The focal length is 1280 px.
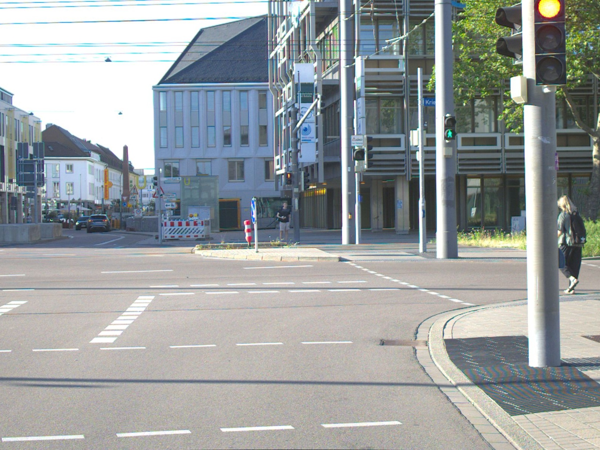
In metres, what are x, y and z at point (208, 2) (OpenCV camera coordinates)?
(-2.43, -5.88, 34.16)

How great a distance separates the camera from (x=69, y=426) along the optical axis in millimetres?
8679

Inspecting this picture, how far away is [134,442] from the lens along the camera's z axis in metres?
8.07

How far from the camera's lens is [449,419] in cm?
905

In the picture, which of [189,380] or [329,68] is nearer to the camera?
[189,380]

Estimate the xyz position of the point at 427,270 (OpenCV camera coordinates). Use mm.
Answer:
(2568, 907, 25842)

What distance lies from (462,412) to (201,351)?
4187 mm

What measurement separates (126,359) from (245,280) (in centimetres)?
1152

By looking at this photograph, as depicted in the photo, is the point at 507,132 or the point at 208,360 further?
the point at 507,132

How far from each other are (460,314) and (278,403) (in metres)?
7.77

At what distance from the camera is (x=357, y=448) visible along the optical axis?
7.97 meters

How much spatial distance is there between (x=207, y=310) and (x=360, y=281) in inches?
234

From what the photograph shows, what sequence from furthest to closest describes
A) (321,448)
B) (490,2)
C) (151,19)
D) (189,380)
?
(490,2) → (151,19) → (189,380) → (321,448)

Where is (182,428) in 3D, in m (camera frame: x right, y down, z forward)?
(-0.78, 1.35, 8.58)

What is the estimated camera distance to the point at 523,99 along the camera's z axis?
203 ft

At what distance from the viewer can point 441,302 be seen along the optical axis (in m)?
19.0

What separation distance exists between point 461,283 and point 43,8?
16.1 metres

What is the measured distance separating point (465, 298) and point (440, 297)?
1.37ft

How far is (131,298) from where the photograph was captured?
1971cm

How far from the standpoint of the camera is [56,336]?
562 inches

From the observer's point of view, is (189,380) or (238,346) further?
(238,346)

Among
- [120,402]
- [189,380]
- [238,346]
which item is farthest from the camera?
[238,346]

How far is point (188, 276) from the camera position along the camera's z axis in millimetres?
24910
